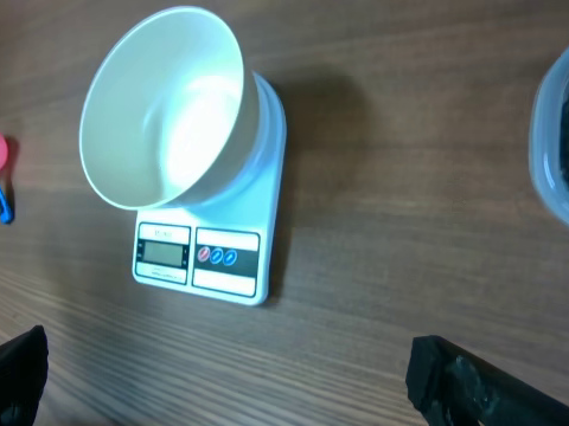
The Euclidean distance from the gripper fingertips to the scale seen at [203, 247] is 26 cm.
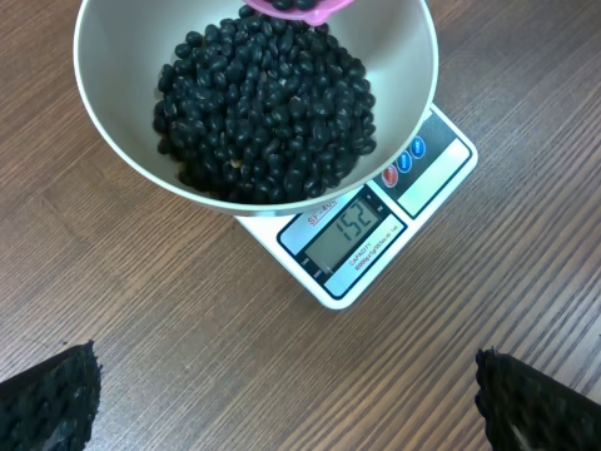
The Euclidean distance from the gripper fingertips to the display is 17 cm.
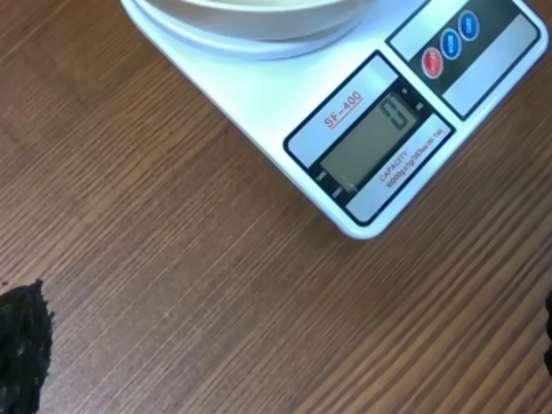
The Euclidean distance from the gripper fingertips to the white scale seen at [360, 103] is 17 cm.
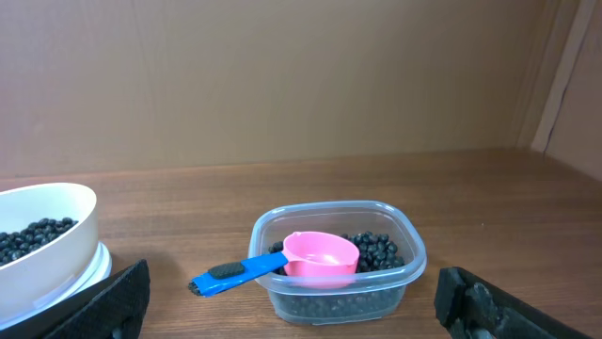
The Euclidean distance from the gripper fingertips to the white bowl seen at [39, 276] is 28 cm.
